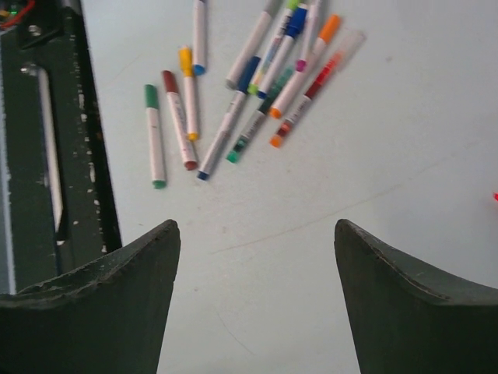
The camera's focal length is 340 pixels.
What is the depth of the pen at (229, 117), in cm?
35.5
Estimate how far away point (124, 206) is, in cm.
36.6
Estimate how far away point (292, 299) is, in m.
0.30
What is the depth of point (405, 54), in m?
0.32
